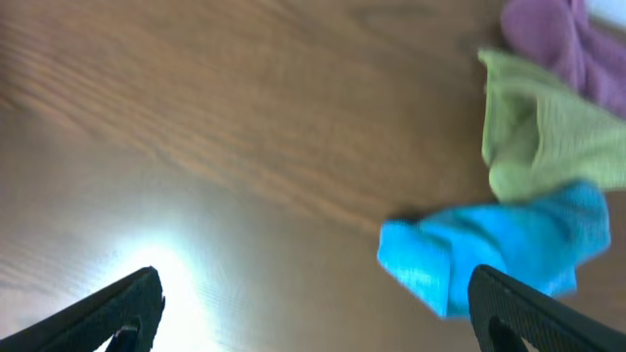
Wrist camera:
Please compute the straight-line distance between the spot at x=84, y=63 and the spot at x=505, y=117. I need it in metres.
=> 0.482 metres
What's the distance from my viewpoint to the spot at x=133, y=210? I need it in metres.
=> 0.357 metres
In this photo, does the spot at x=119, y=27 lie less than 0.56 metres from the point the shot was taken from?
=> Yes
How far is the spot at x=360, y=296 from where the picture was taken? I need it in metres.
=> 0.362 metres
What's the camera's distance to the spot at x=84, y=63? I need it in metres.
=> 0.363 metres
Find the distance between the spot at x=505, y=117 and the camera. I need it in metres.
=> 0.350 metres
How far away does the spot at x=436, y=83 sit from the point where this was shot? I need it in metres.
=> 0.377 metres
